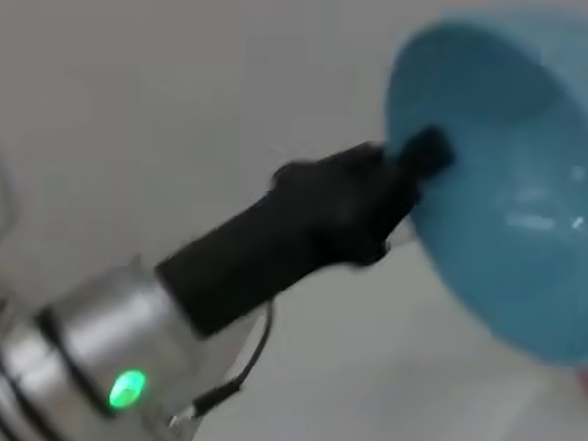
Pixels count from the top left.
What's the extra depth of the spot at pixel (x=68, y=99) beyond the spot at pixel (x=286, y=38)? 153 mm
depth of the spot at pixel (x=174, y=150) 776 mm
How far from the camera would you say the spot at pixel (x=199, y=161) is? 779 mm
